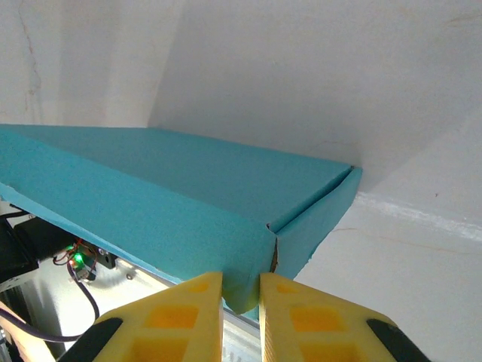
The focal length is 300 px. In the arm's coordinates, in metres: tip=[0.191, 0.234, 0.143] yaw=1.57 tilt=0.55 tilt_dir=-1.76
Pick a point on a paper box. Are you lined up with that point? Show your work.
Paper box: at (174, 196)
Spot straight below the gripper: (243, 286)
Error right in the picture ≈ -0.033 m
Error up in the picture ≈ 0.021 m
Picture right, in the arm's axes = (cos(yaw), sin(yaw)) = (cos(1.57), sin(1.57)) = (0.001, 1.000)
Picture up, in the arm's axes = (-sin(yaw), cos(yaw)) = (-1.000, 0.001)
Move = error right * picture right + error up * picture up = -0.033 * (0.001, 1.000) + 0.021 * (-1.000, 0.001) = (-0.021, -0.033) m
New position = tip + move = (0.191, 0.234) + (-0.021, -0.033) = (0.170, 0.201) m
Distance to move = sqrt((-0.021)^2 + (-0.033)^2) = 0.039 m
Lined up (within 0.02 m)? 0.039 >= 0.02, so no
